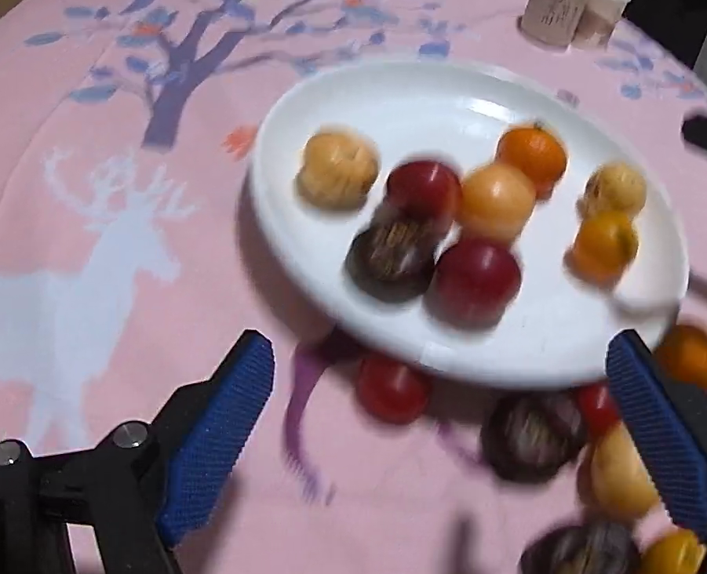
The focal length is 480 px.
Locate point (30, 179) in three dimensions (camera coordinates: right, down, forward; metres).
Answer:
(-0.197, -0.053, 0.236)

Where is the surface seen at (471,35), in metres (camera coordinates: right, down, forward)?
(0.119, -0.266, 0.450)

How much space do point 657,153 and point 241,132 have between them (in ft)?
1.167

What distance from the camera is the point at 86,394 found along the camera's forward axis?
0.180m

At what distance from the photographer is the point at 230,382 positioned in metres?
0.102

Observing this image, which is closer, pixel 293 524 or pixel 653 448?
pixel 653 448

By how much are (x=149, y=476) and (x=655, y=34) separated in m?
1.795

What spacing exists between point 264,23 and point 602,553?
0.480 meters

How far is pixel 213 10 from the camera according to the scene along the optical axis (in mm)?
409

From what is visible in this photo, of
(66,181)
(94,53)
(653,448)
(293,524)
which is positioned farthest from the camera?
(94,53)

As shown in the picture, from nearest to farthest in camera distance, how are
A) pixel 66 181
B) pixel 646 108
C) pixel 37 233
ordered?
pixel 37 233
pixel 66 181
pixel 646 108

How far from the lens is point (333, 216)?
252 mm

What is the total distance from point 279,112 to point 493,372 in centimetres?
18.0

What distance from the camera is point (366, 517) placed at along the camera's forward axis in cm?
17.1

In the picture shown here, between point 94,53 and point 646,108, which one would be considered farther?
point 646,108

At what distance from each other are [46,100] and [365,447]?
1.042ft

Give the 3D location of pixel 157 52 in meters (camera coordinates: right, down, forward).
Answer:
(-0.173, -0.185, 0.347)

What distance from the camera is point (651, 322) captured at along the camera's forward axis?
0.206 meters

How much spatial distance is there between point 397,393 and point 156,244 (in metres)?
0.142

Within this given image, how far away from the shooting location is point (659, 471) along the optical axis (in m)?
0.076

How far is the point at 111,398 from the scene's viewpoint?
0.596 feet

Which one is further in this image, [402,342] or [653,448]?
[402,342]

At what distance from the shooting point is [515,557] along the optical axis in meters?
0.164
